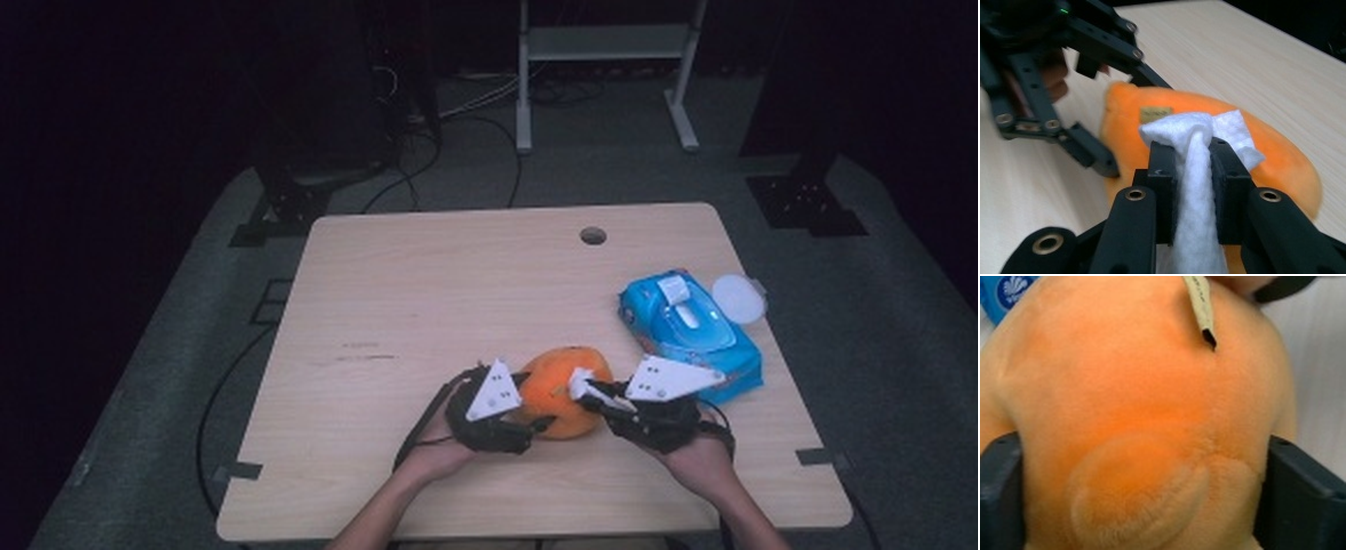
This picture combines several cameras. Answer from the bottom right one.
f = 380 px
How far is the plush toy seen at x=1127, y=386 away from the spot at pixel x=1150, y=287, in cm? 3.5 cm or so.
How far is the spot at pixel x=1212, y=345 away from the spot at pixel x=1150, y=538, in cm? 4.1 cm or so.
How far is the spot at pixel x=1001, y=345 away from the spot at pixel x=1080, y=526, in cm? 4.9 cm or so.
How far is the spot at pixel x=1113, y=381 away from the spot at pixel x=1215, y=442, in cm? 2.4 cm or so.
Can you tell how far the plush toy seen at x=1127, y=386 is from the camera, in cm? That's 7.5 cm.
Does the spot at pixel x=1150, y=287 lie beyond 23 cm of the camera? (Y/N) N
